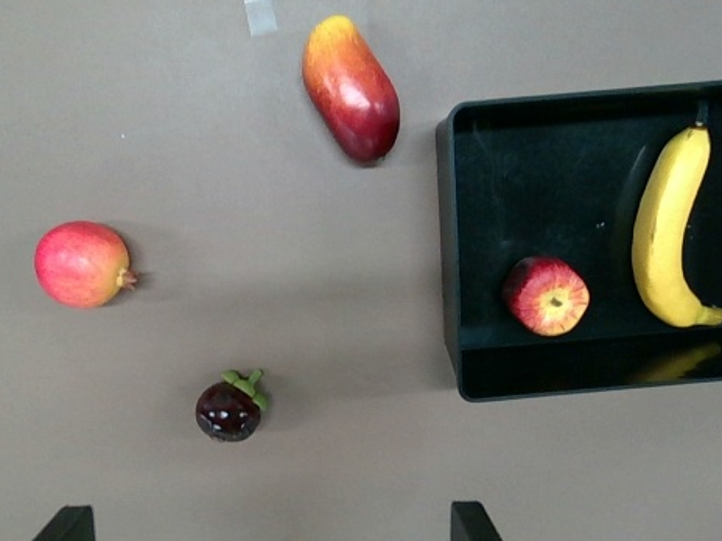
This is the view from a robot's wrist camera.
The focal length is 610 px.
Operator: Is the box located at x=543, y=174 neither left of the centre nor in the exact middle of the photo?
Robot: Yes.
Operator: If the wrist camera were aimed at the apple located at x=546, y=294, which way should it pan to aim at the banana located at x=680, y=165, left or right?
Robot: Right.
Operator: To slide the apple located at x=546, y=294 away from the banana located at x=680, y=165, which way should I push it, right or left, from the camera's view?
Robot: Left.
Operator: With x increasing rightward, is the step dx from the box located at x=543, y=174 to the image centre positive?
Robot: No.
